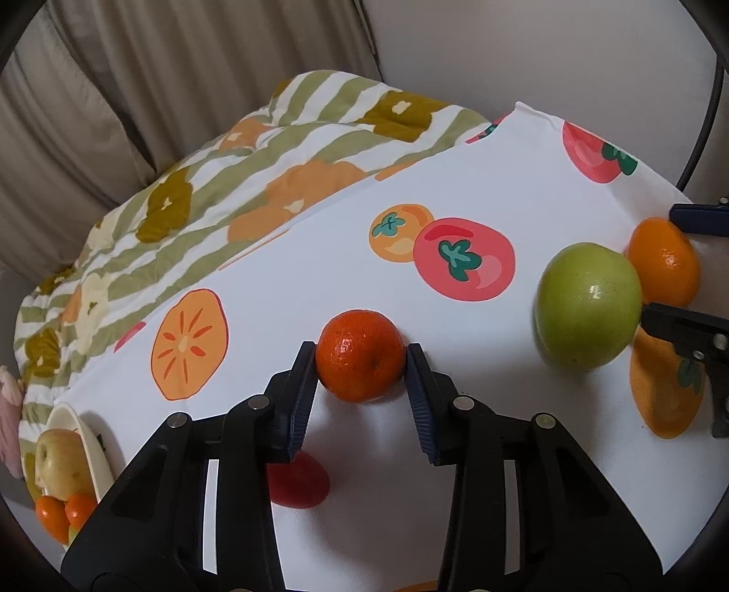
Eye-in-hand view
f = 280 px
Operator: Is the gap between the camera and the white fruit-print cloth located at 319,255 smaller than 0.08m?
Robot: No
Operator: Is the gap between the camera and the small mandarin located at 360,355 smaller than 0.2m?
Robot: Yes
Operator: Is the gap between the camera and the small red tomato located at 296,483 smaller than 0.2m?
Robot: Yes
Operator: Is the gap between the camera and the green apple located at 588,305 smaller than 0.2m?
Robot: Yes
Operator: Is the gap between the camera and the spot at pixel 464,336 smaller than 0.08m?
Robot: No
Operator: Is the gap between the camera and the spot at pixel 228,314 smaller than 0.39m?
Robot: Yes
